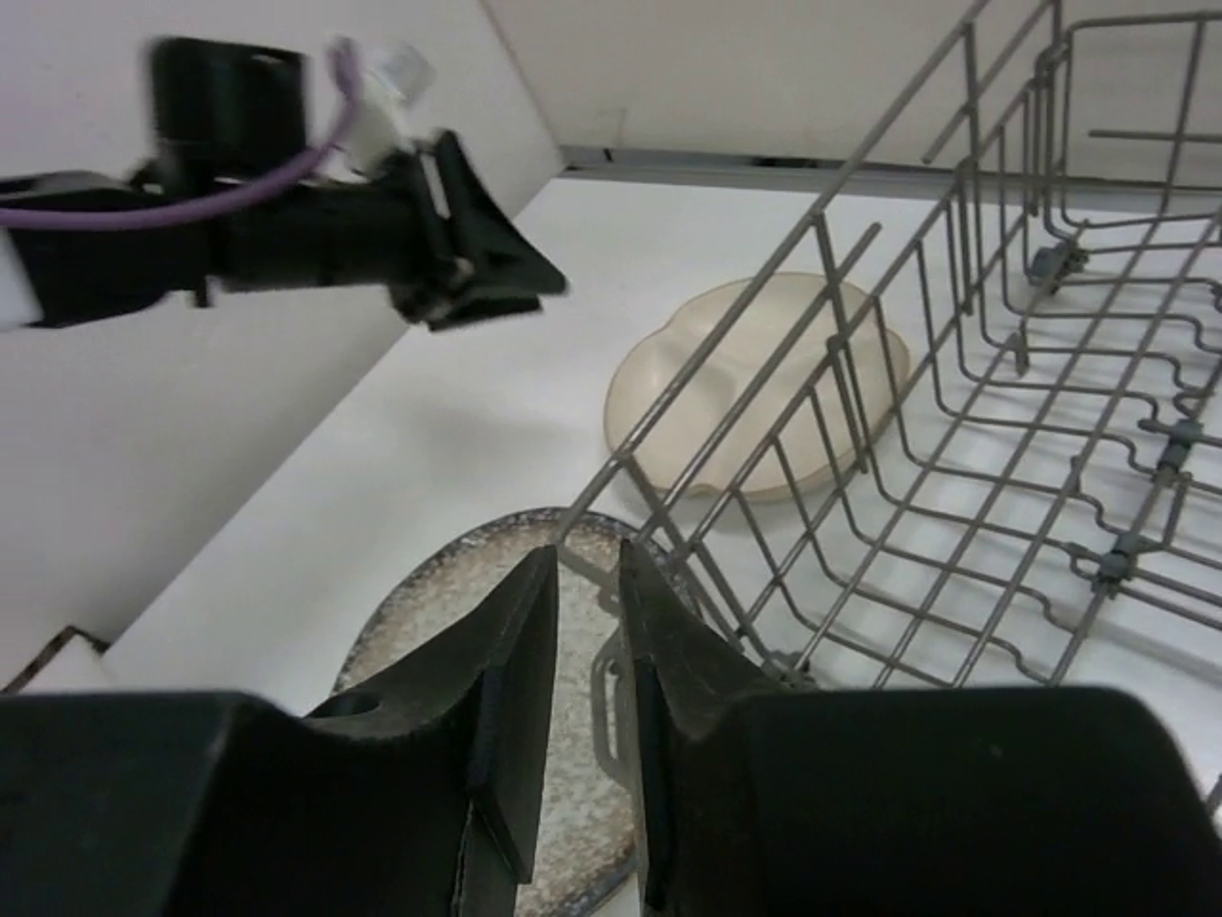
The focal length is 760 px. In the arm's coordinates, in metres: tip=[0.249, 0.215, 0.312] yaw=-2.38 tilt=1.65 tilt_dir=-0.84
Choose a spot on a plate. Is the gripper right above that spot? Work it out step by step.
Plate: pixel (646, 371)
Where the gripper would land: below the image
Offset right in the image: about -0.068 m
Offset up in the image: about 0.373 m
Image right, in the arm's axes = (cos(yaw), sin(yaw)) = (cos(-2.38), sin(-2.38)) = (-0.724, -0.690)
Image up, in the arm's axes = (-sin(yaw), cos(yaw)) = (0.690, -0.724)
Move = offset right * image right + offset up * image up = -0.068 * (-0.724, -0.690) + 0.373 * (0.690, -0.724) = (0.307, -0.223) m
Goal = tip + move = (0.249, 0.215) + (0.307, -0.223) = (0.556, -0.008) m
Distance to move = sqrt(0.307^2 + (-0.223)^2) = 0.379 m
Lined up (within 0.02 m)? 0.379 >= 0.02, so no
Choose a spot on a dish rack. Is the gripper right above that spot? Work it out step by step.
Dish rack: pixel (1020, 533)
Where the gripper would land: below the image
Offset right in the image: about 0.130 m
Offset up in the image: about 0.162 m
Image right, in the arm's axes = (cos(yaw), sin(yaw)) = (cos(-2.38), sin(-2.38)) = (-0.724, -0.690)
Image up, in the arm's axes = (-sin(yaw), cos(yaw)) = (0.690, -0.724)
Move = offset right * image right + offset up * image up = 0.130 * (-0.724, -0.690) + 0.162 * (0.690, -0.724) = (0.018, -0.207) m
Goal = tip + move = (0.249, 0.215) + (0.018, -0.207) = (0.267, 0.008) m
Distance to move = sqrt(0.018^2 + (-0.207)^2) = 0.208 m
Lined up (within 0.02 m)? 0.208 >= 0.02, so no
